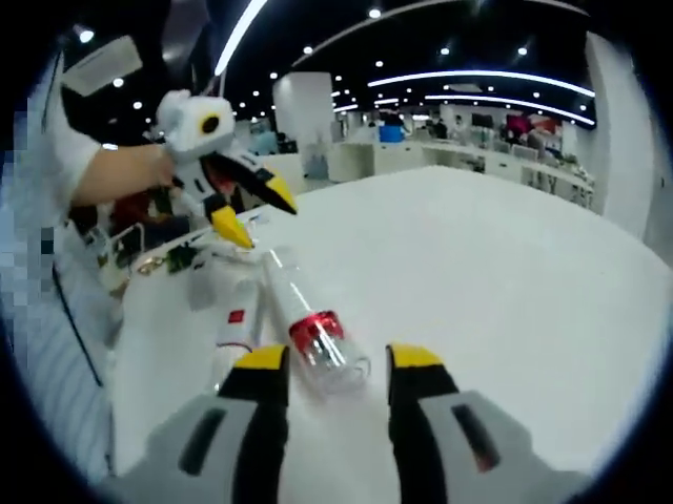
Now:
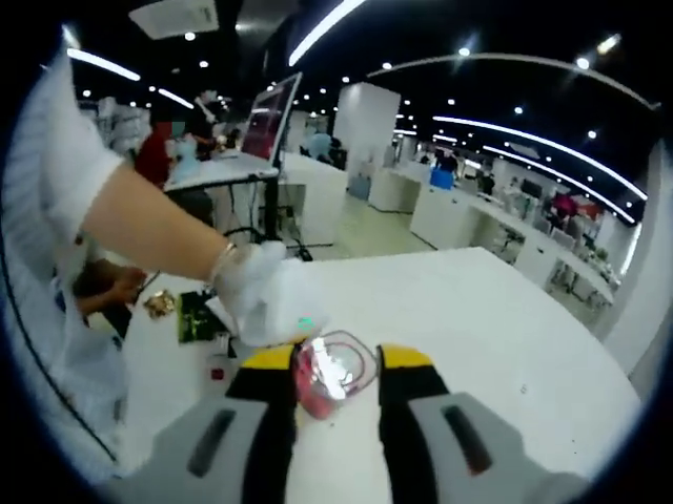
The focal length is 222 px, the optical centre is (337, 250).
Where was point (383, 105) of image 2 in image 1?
[316, 88]
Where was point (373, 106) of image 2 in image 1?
[307, 91]
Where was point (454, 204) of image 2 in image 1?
[408, 151]
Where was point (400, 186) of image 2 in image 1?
[354, 154]
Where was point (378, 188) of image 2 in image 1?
[334, 164]
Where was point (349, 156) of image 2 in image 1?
[299, 144]
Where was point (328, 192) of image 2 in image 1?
[285, 177]
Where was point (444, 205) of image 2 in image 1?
[399, 155]
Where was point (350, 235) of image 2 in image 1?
hidden
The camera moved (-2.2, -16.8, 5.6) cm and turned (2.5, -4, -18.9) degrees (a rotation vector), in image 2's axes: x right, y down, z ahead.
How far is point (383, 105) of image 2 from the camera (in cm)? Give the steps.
Match in image 1: (316, 88)
Lens distortion: too large to triangulate
Estimated depth ≈ 363.5 cm
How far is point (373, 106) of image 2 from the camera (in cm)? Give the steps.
Match in image 1: (307, 91)
Lens distortion: too large to triangulate
Estimated depth ≈ 360.2 cm
